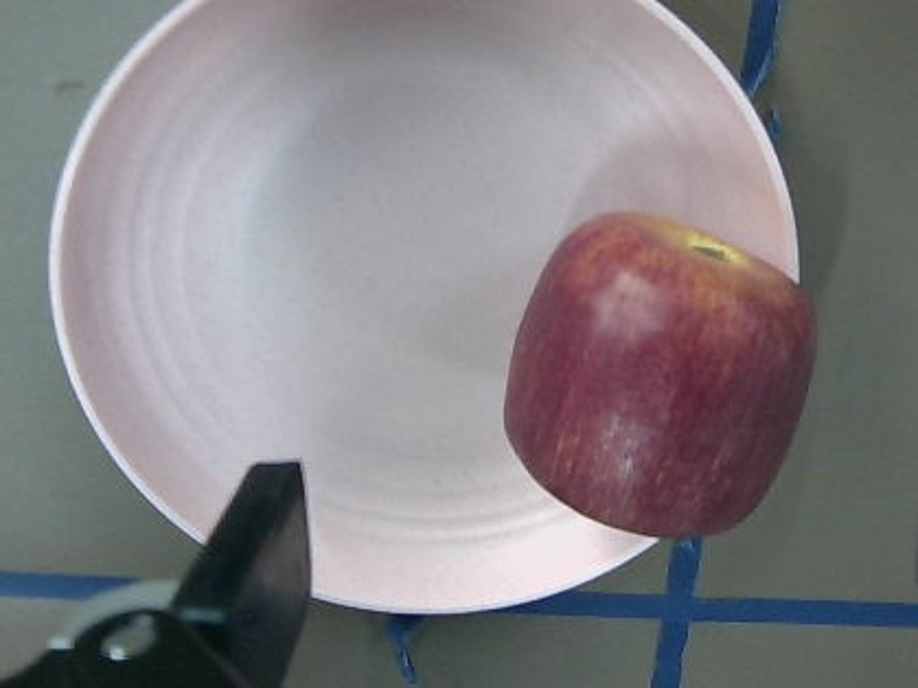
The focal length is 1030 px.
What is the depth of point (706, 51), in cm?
25.7
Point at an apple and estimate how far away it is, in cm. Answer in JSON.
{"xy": [662, 356], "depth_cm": 23.1}
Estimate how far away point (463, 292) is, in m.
0.30
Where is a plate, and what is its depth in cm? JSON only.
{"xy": [327, 178], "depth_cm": 28.7}
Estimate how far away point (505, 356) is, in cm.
30.7
